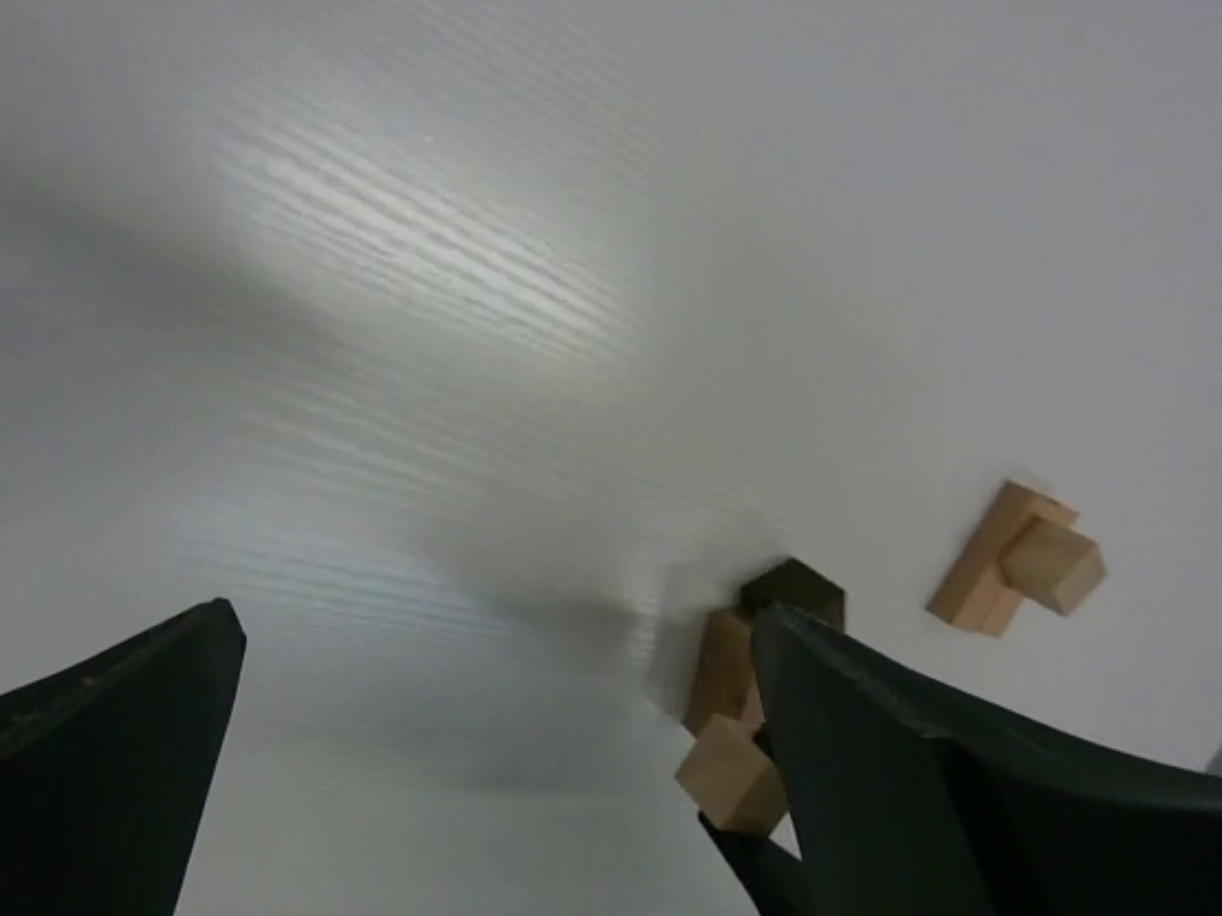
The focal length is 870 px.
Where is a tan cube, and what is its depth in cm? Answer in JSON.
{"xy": [729, 776], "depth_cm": 30.6}
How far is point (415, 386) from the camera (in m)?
0.25
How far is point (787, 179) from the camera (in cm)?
27.8
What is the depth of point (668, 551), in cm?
32.4
